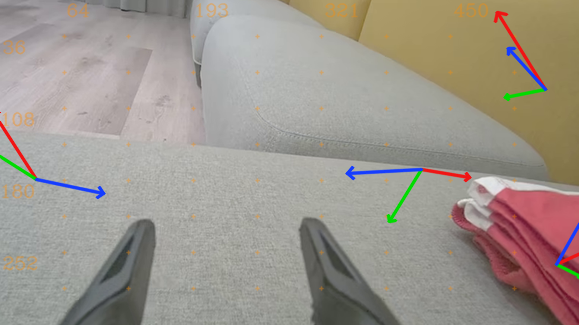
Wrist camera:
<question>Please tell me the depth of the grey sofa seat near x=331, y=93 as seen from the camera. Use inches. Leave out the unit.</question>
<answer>26.9</answer>
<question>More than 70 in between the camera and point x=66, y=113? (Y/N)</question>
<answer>N</answer>
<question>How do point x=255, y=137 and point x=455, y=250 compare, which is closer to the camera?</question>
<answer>point x=455, y=250</answer>
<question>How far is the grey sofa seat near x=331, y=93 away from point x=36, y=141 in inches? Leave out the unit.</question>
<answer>19.4</answer>
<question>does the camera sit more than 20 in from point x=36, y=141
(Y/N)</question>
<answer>N</answer>
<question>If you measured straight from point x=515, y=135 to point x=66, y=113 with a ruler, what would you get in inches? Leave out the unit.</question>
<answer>48.6</answer>
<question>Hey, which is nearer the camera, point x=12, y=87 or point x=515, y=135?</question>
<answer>point x=515, y=135</answer>
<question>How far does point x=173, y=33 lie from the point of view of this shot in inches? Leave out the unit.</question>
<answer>104.4</answer>
